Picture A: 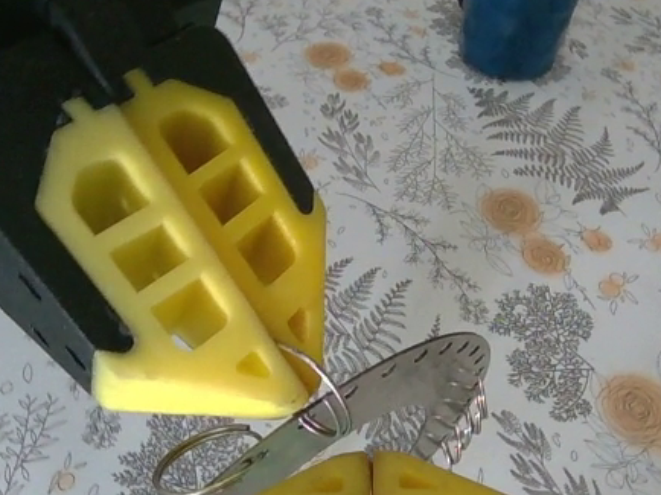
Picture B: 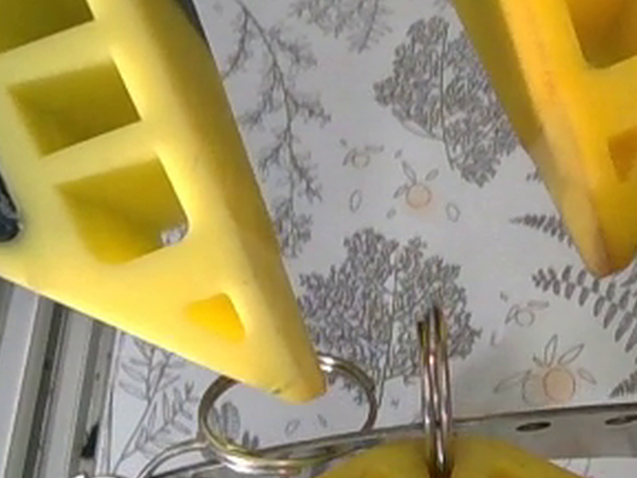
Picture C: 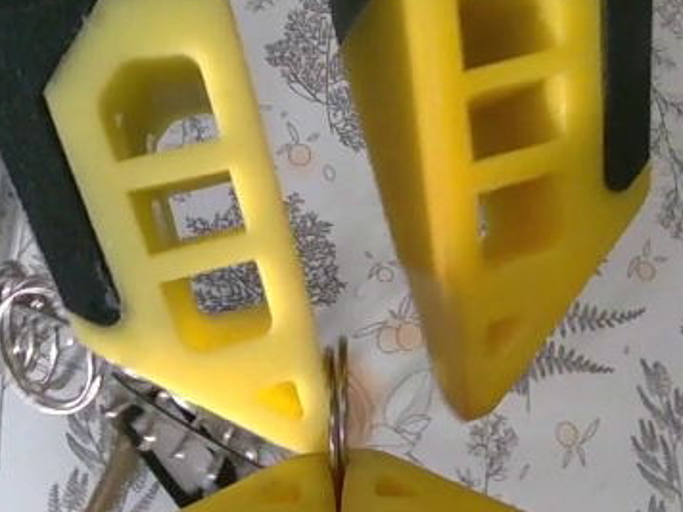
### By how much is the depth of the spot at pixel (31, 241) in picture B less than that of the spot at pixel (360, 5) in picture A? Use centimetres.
47 cm.

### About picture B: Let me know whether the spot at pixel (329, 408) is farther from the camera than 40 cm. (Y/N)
N.

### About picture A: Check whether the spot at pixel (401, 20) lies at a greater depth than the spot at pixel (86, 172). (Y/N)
Y.

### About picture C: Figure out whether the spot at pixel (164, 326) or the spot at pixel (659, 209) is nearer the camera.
The spot at pixel (164, 326).

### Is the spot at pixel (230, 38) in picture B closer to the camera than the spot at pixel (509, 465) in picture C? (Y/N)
N.

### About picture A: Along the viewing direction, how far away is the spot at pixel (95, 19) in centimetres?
Approximately 10 cm.

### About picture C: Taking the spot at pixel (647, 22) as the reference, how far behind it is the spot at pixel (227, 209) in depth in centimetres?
Approximately 20 cm.

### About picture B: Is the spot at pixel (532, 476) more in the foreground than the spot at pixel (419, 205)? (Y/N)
Y.

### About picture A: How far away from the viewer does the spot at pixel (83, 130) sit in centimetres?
Approximately 9 cm.

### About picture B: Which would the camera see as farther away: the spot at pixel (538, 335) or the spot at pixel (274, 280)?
The spot at pixel (538, 335).

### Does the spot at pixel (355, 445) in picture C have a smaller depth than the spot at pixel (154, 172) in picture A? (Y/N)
N.

